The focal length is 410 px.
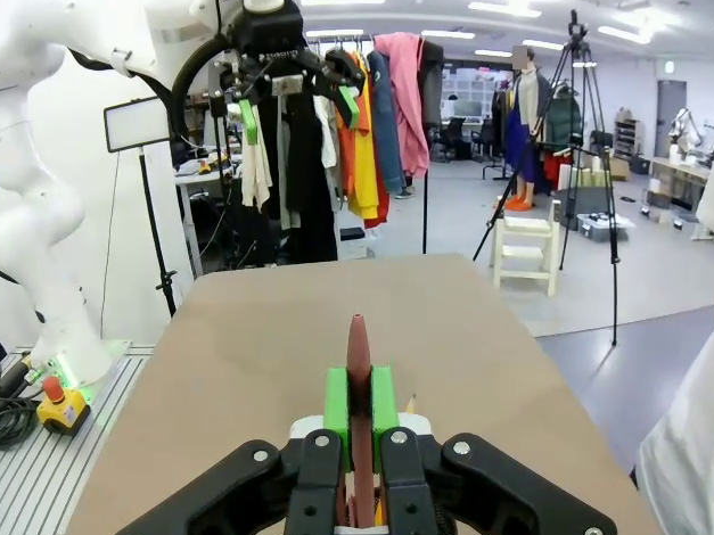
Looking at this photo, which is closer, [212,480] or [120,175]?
[212,480]

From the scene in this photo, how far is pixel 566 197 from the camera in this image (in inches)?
148.10

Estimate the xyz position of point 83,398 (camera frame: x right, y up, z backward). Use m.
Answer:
(-0.519, -0.246, -0.637)

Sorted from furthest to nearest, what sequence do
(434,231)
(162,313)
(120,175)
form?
(434,231) → (162,313) → (120,175)

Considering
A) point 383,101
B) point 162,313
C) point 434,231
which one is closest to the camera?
point 383,101

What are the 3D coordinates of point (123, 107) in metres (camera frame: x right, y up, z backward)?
(-0.605, 0.420, -0.901)

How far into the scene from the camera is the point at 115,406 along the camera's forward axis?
67.3 cm

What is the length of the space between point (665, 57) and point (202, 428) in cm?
792.3

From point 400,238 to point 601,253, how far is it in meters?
1.848

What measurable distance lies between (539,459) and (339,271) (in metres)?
0.560

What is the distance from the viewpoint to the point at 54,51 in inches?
20.82

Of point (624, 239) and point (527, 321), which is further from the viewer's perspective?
point (624, 239)

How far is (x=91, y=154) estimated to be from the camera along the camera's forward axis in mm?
1313

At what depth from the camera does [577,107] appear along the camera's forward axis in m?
3.690

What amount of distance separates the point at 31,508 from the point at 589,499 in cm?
77.5

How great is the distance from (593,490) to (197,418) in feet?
1.535

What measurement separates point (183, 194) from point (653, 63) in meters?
7.255

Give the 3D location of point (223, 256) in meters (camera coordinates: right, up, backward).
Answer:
(-1.123, 0.095, -3.367)

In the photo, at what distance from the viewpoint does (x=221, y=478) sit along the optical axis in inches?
3.54

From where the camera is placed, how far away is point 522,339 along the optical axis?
0.589m

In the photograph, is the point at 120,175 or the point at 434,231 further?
the point at 434,231

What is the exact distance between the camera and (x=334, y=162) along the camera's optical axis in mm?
1786

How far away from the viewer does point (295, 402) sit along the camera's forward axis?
49.9 centimetres
